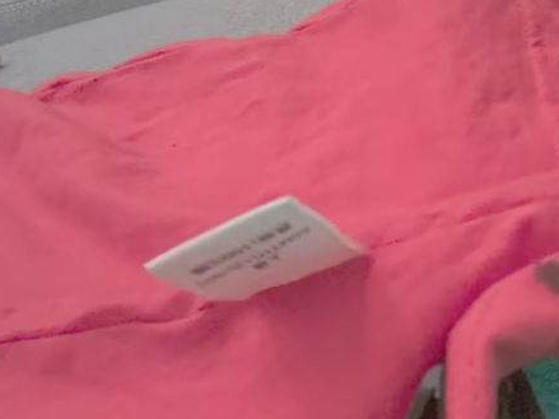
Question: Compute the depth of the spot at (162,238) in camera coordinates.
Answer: 173 mm

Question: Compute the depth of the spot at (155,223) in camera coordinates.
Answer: 177 mm

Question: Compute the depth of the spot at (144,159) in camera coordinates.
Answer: 210 mm

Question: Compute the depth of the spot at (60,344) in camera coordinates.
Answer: 165 mm

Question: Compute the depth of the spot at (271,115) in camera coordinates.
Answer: 204 mm

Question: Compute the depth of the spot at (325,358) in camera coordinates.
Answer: 126 mm

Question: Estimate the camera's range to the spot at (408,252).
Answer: 128 mm

